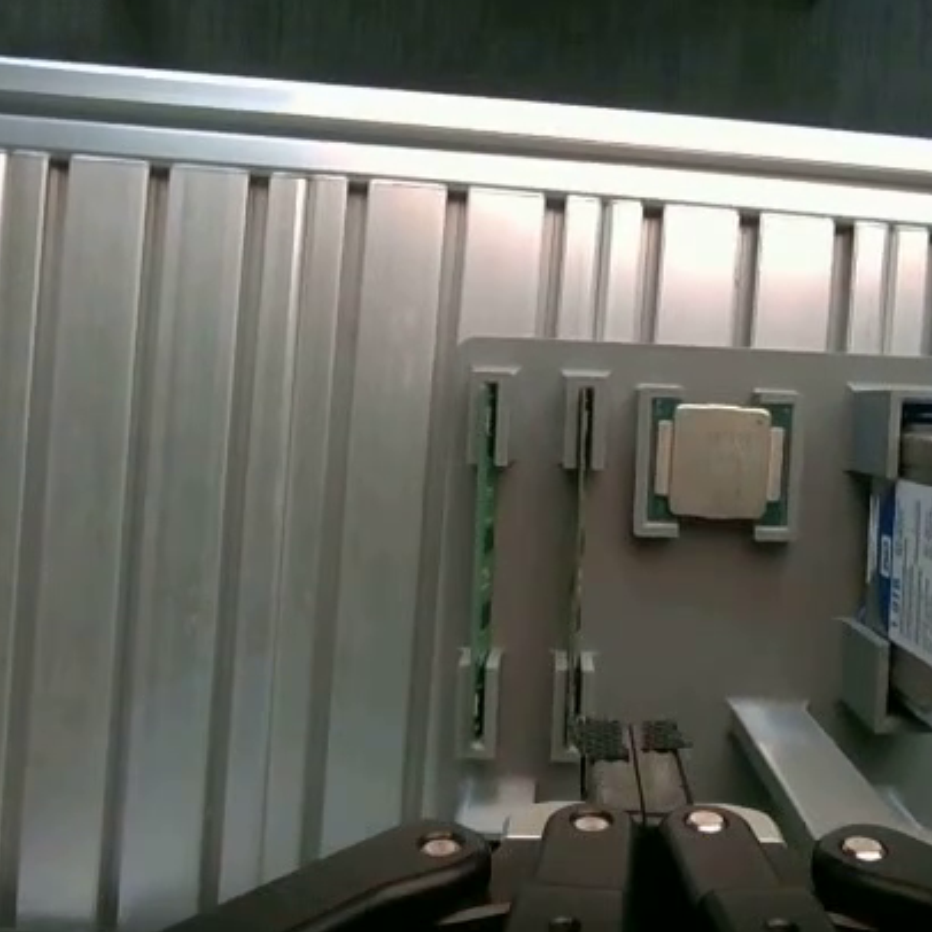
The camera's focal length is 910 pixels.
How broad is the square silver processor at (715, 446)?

~5 centimeters

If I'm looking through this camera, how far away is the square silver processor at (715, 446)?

~35 centimeters

